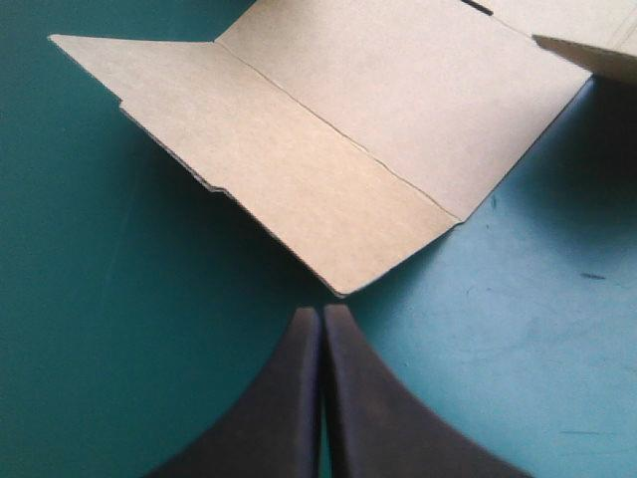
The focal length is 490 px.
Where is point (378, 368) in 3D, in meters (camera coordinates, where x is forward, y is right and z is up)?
(0.087, 0.011, -0.027)

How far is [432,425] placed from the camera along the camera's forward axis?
0.228 ft

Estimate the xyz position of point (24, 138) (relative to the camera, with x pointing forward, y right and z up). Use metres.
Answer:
(0.300, -0.175, 0.046)

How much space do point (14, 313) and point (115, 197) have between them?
77mm

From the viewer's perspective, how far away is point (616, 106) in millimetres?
247

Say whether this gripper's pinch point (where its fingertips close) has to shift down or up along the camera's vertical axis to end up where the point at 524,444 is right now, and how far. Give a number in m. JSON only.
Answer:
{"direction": "down", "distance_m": 0.062}

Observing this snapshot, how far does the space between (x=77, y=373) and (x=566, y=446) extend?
22.0 cm

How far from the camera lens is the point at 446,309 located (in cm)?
22.5

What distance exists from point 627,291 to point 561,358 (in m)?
0.042

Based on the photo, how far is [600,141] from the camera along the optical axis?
0.793ft

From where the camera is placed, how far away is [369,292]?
0.233m

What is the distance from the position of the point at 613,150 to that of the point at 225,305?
202mm

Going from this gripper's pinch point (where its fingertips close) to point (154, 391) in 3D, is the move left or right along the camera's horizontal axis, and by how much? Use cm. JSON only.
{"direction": "left", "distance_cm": 7.6}

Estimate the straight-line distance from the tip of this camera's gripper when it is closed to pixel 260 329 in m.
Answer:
0.120

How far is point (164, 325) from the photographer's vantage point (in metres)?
0.243

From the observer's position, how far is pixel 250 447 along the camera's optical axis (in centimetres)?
6.4

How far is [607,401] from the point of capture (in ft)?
0.661

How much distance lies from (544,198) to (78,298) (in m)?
0.238

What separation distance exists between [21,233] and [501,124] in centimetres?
26.5

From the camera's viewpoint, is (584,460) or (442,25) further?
(442,25)

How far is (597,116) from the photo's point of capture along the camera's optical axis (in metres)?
0.246

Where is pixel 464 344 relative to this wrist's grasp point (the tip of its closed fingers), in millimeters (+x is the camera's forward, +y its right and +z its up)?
(98, 65, -26)

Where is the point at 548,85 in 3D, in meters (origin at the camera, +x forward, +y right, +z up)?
(0.256, 0.121, 0.067)
